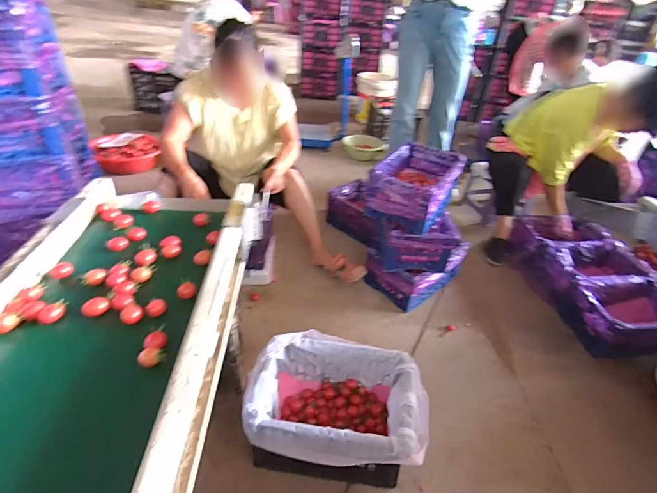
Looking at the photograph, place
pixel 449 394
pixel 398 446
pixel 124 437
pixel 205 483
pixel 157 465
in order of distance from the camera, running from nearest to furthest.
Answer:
pixel 157 465 < pixel 124 437 < pixel 398 446 < pixel 205 483 < pixel 449 394

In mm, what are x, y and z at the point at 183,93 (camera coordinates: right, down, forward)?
(-566, -609, 1547)

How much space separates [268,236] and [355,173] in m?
1.323

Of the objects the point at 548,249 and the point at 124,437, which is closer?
the point at 124,437

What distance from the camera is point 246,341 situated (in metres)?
1.325

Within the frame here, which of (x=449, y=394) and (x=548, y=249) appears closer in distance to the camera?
(x=449, y=394)

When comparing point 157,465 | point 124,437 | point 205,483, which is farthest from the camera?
point 205,483

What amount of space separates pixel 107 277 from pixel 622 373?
1544 millimetres

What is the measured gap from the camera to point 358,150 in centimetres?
268.7

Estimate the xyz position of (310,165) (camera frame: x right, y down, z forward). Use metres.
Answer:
(-0.112, -0.542, 2.521)

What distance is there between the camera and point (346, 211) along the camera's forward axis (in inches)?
71.51

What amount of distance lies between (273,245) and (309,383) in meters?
0.658

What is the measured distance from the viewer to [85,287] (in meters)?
0.720

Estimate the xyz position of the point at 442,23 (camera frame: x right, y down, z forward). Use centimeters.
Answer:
(49.5, -96.3, 158.0)

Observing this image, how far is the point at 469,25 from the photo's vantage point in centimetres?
164.8

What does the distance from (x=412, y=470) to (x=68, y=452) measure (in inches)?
30.13

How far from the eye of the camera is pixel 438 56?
1.713 metres

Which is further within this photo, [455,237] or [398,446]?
[455,237]

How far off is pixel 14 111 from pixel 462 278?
5.761ft

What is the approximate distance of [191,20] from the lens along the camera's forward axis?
2.416 meters

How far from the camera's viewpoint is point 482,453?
993 millimetres

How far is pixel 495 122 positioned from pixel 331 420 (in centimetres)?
215.6

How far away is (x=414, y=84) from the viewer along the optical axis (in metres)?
1.808
